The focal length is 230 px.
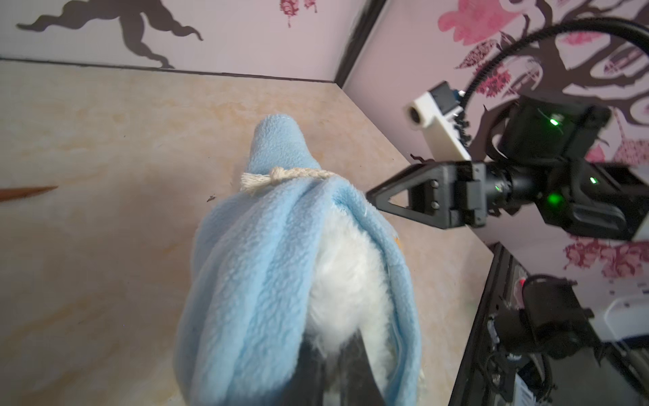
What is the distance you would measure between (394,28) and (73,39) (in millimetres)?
747

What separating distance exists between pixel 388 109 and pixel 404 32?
0.686ft

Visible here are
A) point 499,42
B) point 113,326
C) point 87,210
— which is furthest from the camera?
point 499,42

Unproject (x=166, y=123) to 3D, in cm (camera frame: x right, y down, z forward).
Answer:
(-26.6, -10.6, 37.2)

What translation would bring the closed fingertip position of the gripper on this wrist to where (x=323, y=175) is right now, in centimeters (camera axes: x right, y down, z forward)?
(-0.1, -5.9, 1.6)

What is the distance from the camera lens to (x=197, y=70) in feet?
1.693

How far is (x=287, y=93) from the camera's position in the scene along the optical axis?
1.999 feet

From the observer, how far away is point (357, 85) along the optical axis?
2.737 ft

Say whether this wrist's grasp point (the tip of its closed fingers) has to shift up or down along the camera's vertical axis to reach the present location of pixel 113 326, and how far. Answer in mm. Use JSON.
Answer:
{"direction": "down", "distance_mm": 66}

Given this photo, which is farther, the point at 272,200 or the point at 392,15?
the point at 392,15

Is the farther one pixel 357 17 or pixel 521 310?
pixel 357 17

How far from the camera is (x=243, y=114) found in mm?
476

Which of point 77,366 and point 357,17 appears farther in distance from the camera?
point 357,17

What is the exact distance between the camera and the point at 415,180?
0.237m

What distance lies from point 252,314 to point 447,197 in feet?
0.744

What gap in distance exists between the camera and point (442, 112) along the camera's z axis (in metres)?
0.246

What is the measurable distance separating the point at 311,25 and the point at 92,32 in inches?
19.03

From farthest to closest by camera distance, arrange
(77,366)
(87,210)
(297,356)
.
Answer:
(87,210), (77,366), (297,356)

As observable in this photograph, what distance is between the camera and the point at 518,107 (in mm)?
238

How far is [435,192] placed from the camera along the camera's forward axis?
23.8 cm

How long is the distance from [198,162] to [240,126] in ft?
0.412

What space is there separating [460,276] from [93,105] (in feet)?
2.365

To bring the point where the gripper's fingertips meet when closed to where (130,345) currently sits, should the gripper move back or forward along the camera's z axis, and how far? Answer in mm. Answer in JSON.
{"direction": "forward", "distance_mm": 115}

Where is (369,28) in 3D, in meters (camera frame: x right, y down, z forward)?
(0.137, -0.502, 0.744)

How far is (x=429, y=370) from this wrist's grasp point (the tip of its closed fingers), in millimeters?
343

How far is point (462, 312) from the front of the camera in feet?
1.435

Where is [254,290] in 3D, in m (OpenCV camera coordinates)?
(-0.021, 0.026, 0.064)
